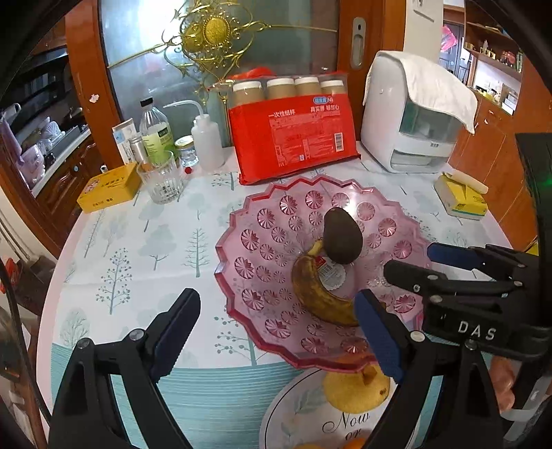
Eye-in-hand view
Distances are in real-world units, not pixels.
* **point-to-point distance the point at (245, 147)–the point at (110, 176):** 0.37 m
* **nearer item, the point at (180, 99) vs the point at (245, 147):** the point at (245, 147)
* **d(the point at (265, 360), the point at (432, 127)):** 0.57 m
* **camera-nearest of the point at (432, 127) and the point at (157, 358):** the point at (157, 358)
* **the point at (157, 358) / the point at (180, 99) distance:** 0.59 m
* **the point at (134, 198) depth (from camera):** 0.42 m
* **farther target (the point at (265, 360), the point at (110, 176)):** the point at (110, 176)
